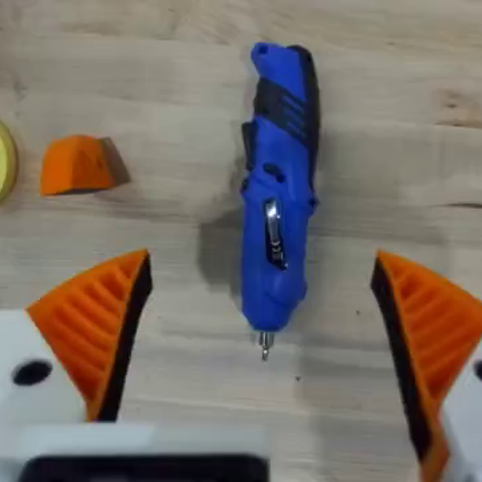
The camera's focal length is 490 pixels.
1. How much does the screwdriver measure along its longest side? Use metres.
0.204
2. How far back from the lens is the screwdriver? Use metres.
0.341
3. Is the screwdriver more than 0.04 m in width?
yes
